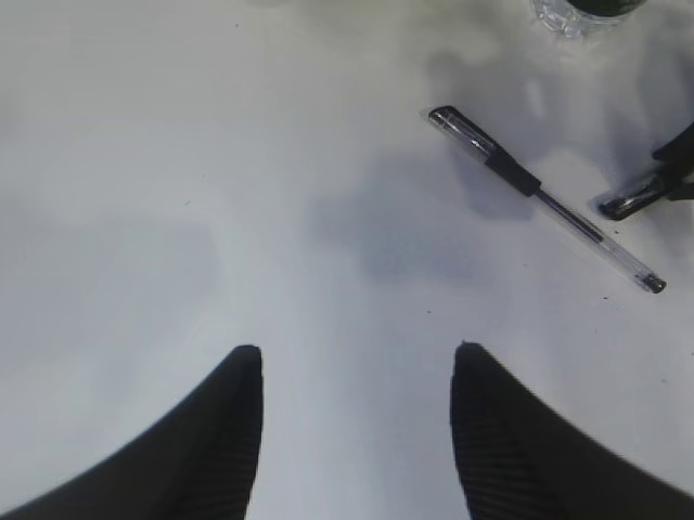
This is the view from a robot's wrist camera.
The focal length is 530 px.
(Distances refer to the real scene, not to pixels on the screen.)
Operator: Distance between the spot at pixel <688, 143> and the spot at pixel <194, 434> please
Robot: I'd say 29.9cm.
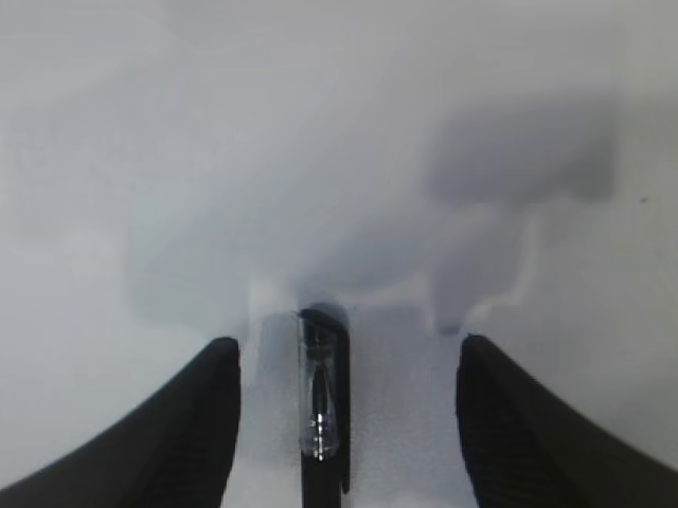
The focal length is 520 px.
Operator: Distance between the spot at pixel <435, 212> and the spot at pixel <559, 175> please
Robot: I'd say 3.4cm.
